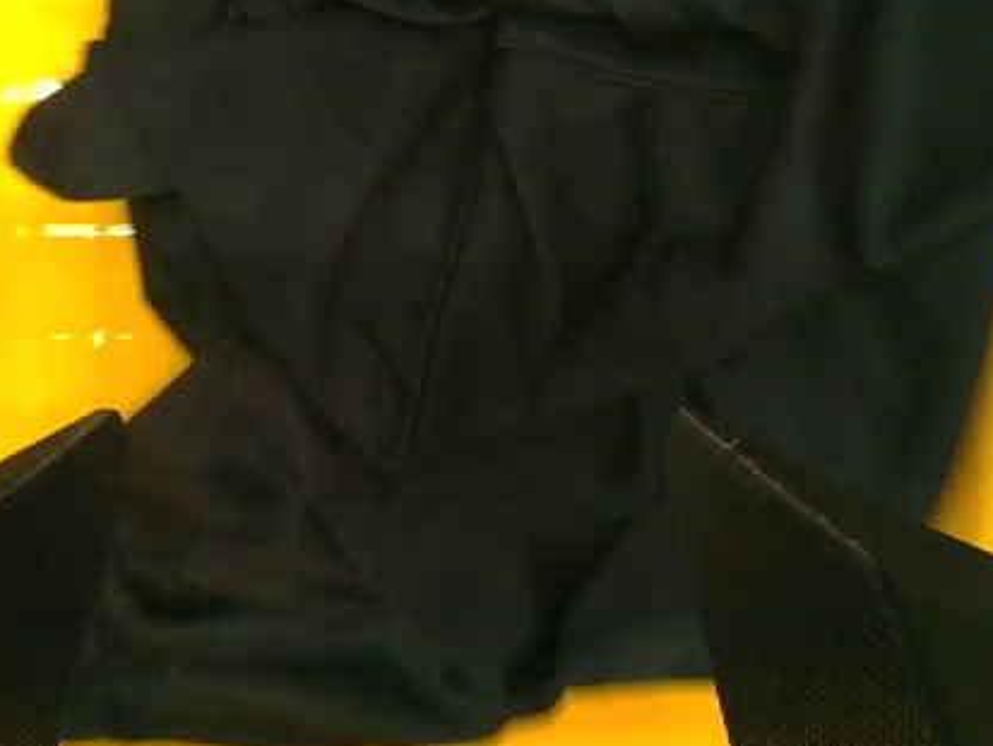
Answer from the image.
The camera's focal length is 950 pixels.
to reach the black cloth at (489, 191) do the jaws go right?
yep
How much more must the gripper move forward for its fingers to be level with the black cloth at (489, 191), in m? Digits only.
0.07
